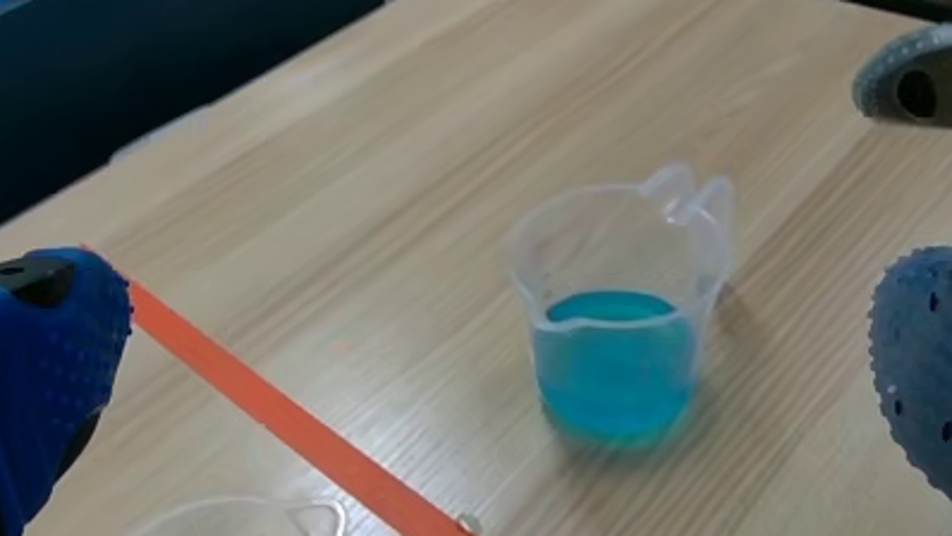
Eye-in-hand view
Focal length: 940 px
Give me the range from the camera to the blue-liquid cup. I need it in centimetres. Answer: 46.4 cm.
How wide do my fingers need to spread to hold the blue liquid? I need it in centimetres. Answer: 6.8 cm.
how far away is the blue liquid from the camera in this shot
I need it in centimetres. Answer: 41.2 cm.
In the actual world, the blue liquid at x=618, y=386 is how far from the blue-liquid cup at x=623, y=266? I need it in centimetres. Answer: 7.4 cm.
